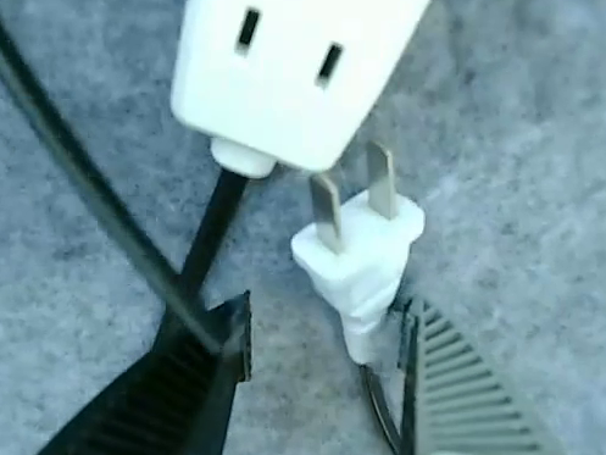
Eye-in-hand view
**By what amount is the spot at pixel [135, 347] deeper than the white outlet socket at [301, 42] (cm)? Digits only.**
5.6

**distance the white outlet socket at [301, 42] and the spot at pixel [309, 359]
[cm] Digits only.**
8.1

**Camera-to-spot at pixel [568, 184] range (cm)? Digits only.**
10.8

